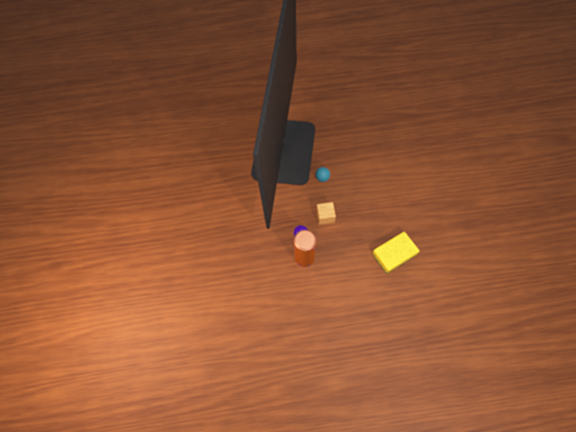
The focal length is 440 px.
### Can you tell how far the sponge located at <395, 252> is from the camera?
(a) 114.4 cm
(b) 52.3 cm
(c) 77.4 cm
a

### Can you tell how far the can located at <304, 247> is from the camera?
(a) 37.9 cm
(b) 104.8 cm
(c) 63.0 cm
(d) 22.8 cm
b

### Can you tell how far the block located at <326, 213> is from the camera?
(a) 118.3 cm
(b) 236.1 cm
a

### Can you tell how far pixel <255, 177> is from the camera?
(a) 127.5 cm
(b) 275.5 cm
a

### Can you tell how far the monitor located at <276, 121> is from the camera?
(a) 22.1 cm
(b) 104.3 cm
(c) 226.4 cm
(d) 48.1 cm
b

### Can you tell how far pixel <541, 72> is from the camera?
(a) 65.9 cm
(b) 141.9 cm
b

